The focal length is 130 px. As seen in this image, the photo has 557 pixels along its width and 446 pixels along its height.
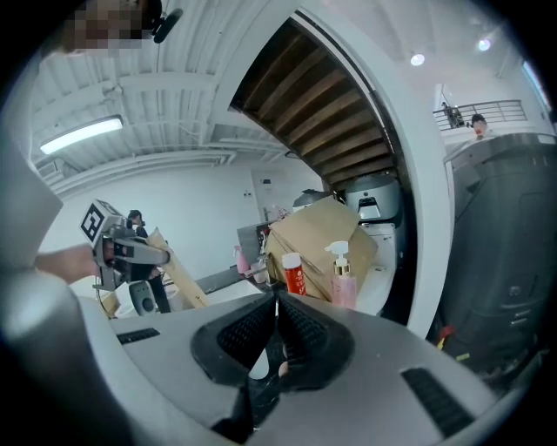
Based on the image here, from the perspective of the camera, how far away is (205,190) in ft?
7.776

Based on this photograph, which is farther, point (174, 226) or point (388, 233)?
point (174, 226)

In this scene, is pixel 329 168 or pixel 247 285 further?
pixel 329 168

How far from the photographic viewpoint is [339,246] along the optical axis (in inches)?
10.80

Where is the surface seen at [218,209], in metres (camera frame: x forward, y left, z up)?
(2.512, 1.220, 0.325)

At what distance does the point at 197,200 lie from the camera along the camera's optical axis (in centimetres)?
227.9

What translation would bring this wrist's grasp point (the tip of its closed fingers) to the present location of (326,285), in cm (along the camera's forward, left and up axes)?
(34.3, -18.5, -17.0)

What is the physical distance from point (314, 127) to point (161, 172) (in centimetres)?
271.6

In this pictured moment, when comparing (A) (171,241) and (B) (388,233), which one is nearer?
(B) (388,233)

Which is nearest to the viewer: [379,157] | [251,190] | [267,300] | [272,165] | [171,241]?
[267,300]

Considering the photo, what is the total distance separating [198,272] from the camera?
7.248 feet

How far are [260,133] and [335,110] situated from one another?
5.210 ft

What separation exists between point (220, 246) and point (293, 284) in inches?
96.43

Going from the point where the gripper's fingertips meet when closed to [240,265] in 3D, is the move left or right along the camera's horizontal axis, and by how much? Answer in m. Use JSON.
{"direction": "left", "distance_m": 0.265}

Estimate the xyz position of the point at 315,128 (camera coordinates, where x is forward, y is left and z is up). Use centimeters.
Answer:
(150.4, -49.3, 131.4)

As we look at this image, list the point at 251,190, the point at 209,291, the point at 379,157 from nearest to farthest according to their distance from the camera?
the point at 209,291
the point at 379,157
the point at 251,190

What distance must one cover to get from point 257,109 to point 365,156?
175.3cm

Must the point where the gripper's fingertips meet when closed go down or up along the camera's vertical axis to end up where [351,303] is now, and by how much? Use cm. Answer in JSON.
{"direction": "down", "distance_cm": 13.1}

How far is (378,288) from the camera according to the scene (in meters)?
0.541

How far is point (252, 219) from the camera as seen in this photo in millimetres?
2948

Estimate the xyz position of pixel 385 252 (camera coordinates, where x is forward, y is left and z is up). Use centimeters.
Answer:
(73.1, -72.0, -17.9)

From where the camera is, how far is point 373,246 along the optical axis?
69.7cm

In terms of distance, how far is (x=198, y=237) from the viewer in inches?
89.04

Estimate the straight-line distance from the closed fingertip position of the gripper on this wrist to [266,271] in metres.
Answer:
0.562

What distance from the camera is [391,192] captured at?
98.8 centimetres

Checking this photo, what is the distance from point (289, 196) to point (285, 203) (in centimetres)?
24.4

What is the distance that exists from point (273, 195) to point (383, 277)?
9.833 feet
